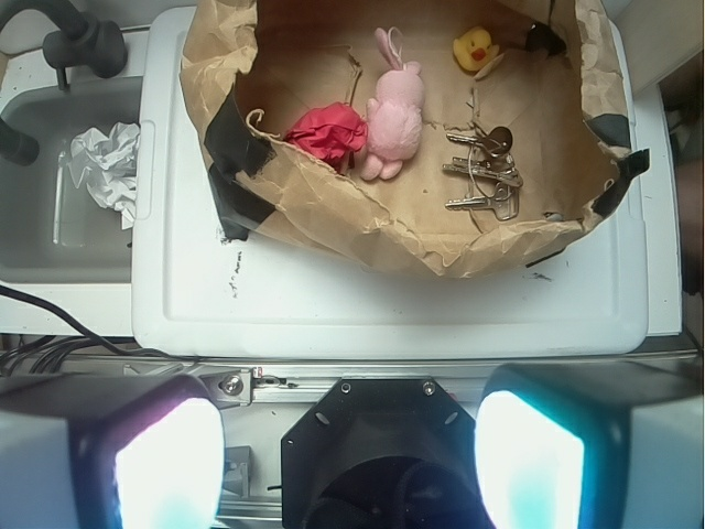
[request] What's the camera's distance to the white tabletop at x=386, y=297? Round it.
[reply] 28 cm
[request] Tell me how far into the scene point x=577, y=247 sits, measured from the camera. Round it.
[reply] 28 cm
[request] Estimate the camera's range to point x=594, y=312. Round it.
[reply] 28 cm
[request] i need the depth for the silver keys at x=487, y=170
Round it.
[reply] 28 cm
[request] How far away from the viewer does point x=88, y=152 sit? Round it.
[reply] 32 cm
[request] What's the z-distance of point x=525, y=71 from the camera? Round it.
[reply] 28 cm
